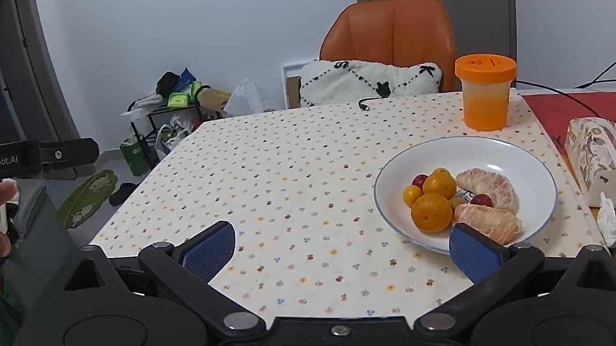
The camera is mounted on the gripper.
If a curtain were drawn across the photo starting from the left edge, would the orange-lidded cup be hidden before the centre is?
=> no
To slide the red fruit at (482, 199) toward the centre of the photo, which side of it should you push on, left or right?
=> right
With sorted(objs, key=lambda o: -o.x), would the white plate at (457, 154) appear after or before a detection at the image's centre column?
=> before
